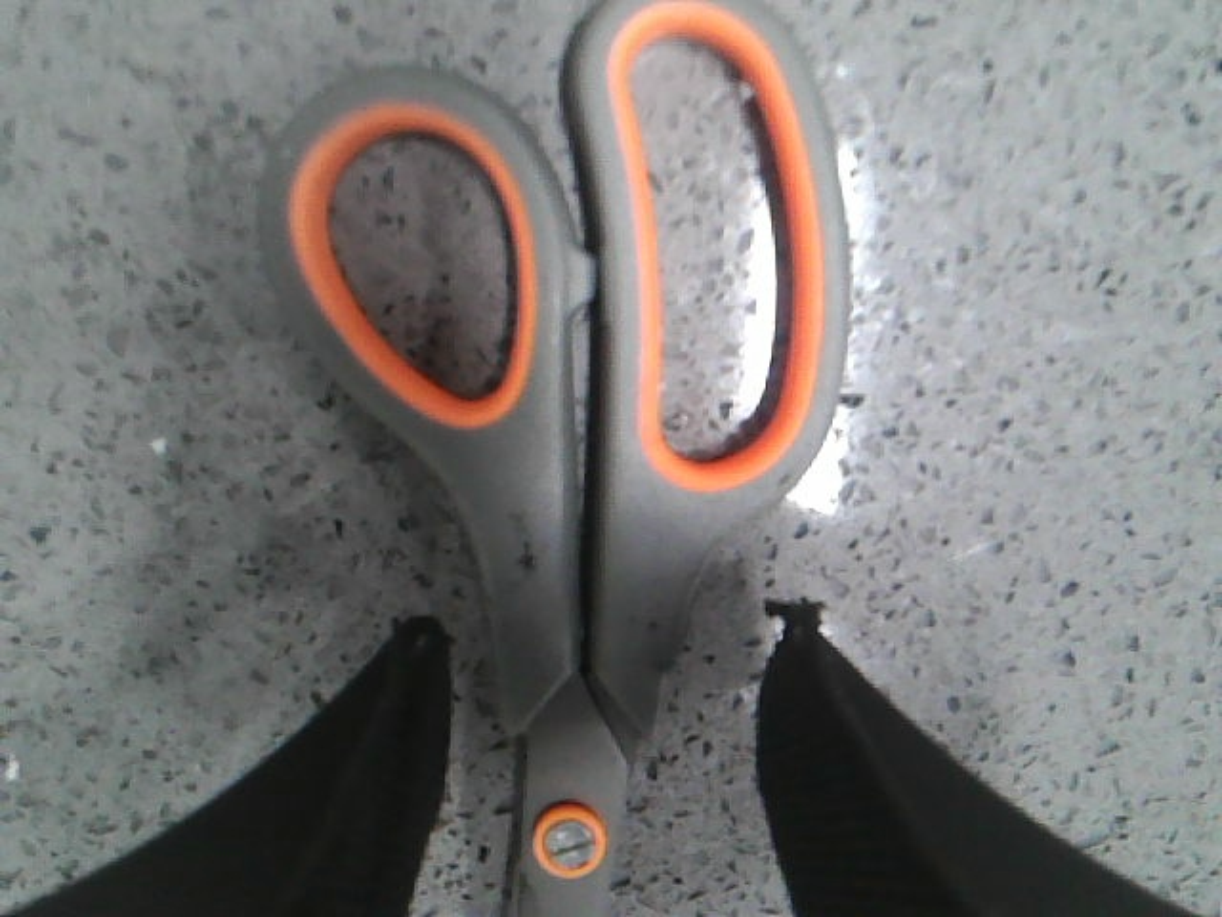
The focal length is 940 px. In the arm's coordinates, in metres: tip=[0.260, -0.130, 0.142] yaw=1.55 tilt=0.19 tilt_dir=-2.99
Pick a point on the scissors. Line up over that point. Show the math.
Scissors: at (531, 488)
Spot straight below the gripper: (610, 638)
Error right in the picture ≈ -0.011 m
Error up in the picture ≈ 0.021 m
Picture right, in the arm's axes = (cos(yaw), sin(yaw)) = (cos(1.55), sin(1.55)) = (0.021, 1.000)
Picture up, in the arm's axes = (-sin(yaw), cos(yaw)) = (-1.000, 0.021)
Move = error right × picture right + error up × picture up = -0.011 × (0.021, 1.000) + 0.021 × (-1.000, 0.021) = (-0.021, -0.011) m
Goal = tip + move = (0.260, -0.130) + (-0.021, -0.011) = (0.239, -0.141) m
Distance to move = √((-0.021)² + (-0.011)²) = 0.024 m
Lined up already (within 0.02 m)? 0.024 ≥ 0.02, so no
